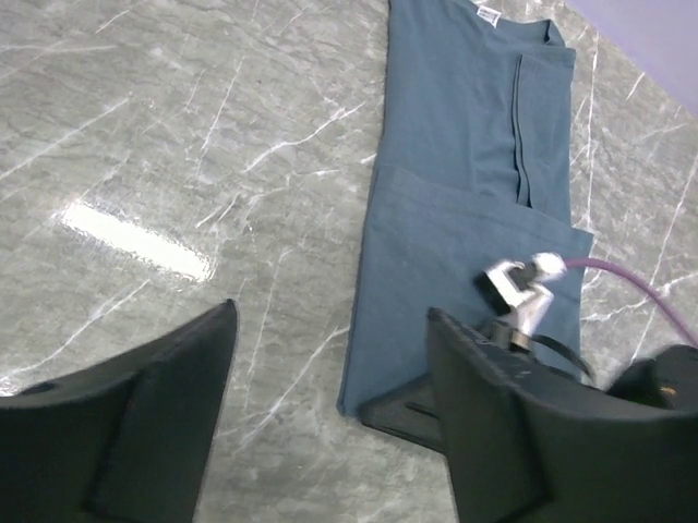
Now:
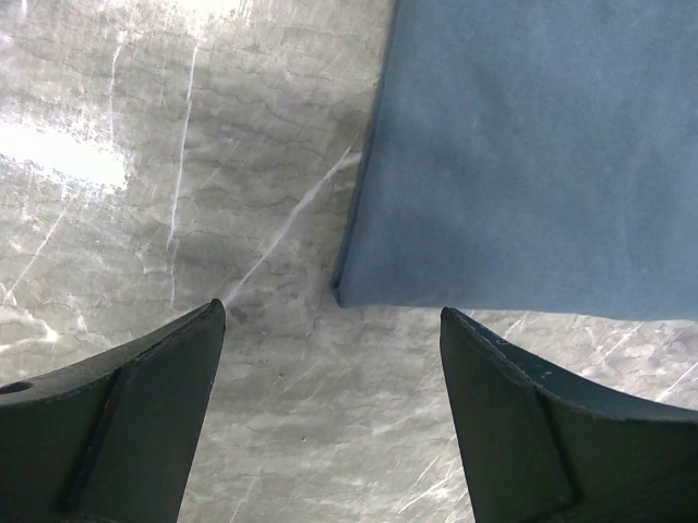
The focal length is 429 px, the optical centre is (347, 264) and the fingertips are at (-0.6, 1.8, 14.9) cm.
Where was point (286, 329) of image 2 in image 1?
[304, 430]
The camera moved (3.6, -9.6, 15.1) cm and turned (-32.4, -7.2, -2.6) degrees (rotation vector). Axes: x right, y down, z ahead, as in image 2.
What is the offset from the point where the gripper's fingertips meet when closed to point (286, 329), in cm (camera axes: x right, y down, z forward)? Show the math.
Same point in image 1: (304, 430)
Lens distortion: small
Corrected for the turn = (304, 430) rotated by (32.4, 7.2, 2.6) degrees = (359, 178)
Shift in y = 178 - 329 = -151 px
Pixels from centre = 178 - 264 = -86 px
Depth = (focal length * move down - pixels from centre * move ahead) / shift = (429 * (-9.6) - (-86) * 15.1) / (-151) = (-4118.4 - (-1298.6)) / (-151) = -2819.8 / (-151) = 18.7 cm
Right of the camera = (x - centre x) * depth / focal length = (286 - 347) * 18.7 / 429 = -2.7 cm
Down from the camera = (y - centre y) * depth / focal length = (329 - 264) * 18.7 / 429 = 2.8 cm
Offset = (right, down, depth) - fingertips = (-2.7, 2.8, 18.7) - (-0.6, 1.8, 14.9) = (-2.1, 1.0, 3.8) cm
Between the fingers? no
